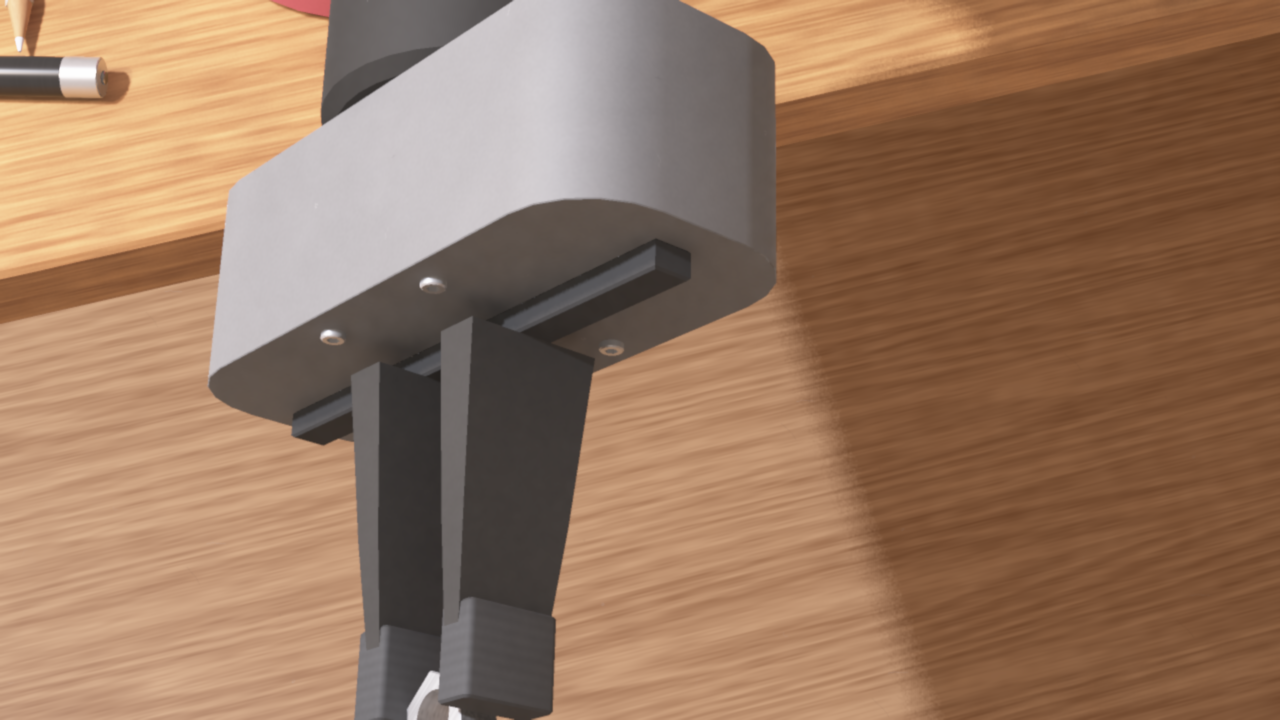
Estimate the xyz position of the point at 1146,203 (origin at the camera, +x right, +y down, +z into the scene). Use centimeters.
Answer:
(42.2, -13.0, 172.2)

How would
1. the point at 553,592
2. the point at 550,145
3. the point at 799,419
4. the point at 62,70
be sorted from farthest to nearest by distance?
the point at 799,419 → the point at 62,70 → the point at 553,592 → the point at 550,145

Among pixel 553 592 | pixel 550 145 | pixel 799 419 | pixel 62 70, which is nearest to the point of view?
pixel 550 145

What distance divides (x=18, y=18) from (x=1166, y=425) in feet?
3.60

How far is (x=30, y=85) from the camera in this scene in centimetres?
72.0

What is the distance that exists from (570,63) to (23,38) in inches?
16.99

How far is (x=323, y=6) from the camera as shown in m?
0.73

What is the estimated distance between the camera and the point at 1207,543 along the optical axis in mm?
1567

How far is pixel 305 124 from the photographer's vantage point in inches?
28.39

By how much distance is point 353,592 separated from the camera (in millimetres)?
1566

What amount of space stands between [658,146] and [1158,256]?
140.1 centimetres

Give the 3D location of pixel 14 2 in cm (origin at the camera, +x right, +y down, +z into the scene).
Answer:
(-22.4, -12.8, 74.0)

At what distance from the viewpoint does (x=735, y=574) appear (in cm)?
156.5

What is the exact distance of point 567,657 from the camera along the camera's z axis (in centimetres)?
153.6

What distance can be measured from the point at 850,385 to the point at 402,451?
1.26 metres

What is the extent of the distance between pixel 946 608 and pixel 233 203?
1.17 meters

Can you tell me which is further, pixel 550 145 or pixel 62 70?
pixel 62 70

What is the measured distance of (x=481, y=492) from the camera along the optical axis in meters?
0.38

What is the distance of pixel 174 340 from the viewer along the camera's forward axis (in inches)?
66.22

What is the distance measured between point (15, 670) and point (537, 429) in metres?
1.26

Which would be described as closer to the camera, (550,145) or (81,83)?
(550,145)

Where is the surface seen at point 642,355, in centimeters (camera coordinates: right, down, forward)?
(0.2, -0.4, 166.3)
